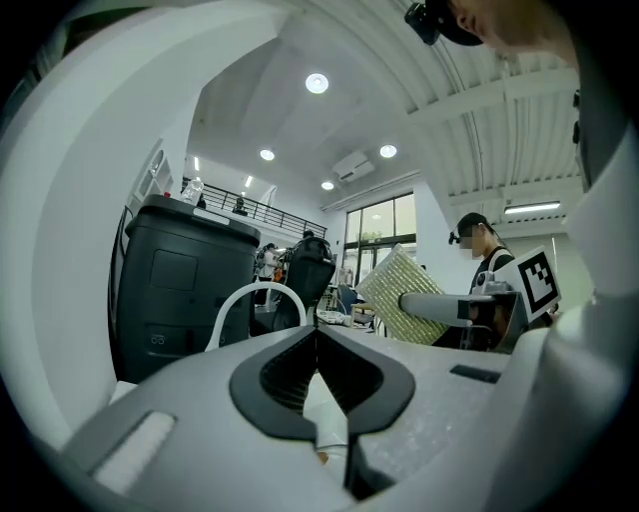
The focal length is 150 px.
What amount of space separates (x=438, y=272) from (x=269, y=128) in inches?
266.81

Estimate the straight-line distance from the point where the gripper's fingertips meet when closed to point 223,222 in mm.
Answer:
546

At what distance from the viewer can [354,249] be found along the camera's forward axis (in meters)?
6.65

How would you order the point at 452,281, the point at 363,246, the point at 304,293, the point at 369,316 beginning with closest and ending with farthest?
the point at 304,293 < the point at 369,316 < the point at 452,281 < the point at 363,246

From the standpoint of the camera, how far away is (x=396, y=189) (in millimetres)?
5213

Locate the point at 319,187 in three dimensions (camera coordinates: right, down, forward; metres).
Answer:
(0.055, -2.944, 6.573)

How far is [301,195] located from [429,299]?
7078 millimetres

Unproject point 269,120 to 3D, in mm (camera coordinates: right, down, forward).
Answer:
(-1477, -3990, 3597)

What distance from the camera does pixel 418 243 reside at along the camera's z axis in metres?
4.30

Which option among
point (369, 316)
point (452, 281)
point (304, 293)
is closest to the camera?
point (304, 293)

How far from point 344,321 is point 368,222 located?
225.72 inches

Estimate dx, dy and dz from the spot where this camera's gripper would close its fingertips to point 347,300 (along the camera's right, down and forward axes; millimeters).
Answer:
(403, 611, 1870)

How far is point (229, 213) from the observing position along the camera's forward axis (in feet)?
16.28

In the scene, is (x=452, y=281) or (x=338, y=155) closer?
(x=452, y=281)

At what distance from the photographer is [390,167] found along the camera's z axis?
4735mm

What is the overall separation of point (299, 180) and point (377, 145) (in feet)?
11.35

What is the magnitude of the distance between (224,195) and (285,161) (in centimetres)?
260.2

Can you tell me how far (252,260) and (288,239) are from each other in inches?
229.86

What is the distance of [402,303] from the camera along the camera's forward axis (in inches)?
7.05

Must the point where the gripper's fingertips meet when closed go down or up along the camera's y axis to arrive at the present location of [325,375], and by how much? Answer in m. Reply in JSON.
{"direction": "down", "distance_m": 0.037}

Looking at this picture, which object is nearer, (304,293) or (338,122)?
(304,293)

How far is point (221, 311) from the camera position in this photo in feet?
0.86

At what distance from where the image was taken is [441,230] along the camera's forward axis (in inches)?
148.53

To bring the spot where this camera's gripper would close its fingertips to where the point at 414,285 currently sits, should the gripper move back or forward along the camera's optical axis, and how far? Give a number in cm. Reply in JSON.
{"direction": "forward", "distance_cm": 7.0}

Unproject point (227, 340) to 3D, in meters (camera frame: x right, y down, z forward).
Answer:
(-0.383, 0.375, 0.527)

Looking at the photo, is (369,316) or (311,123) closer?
(369,316)

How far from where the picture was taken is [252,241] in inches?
25.93
